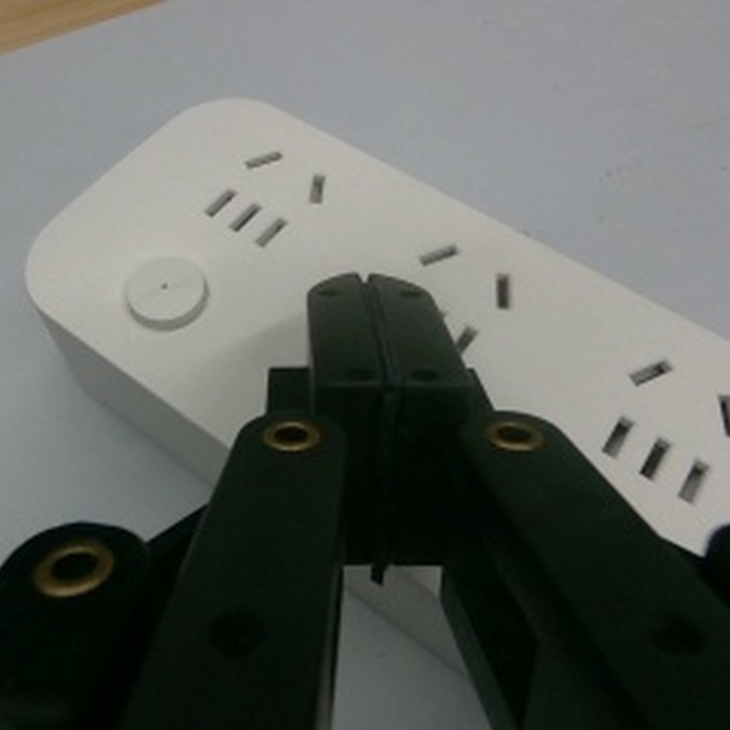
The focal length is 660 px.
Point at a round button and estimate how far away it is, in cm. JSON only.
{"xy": [168, 290], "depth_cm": 11.9}
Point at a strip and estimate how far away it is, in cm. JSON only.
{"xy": [524, 305], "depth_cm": 12.3}
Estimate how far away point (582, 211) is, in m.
0.18
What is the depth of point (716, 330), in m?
0.16
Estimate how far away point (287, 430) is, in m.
0.08
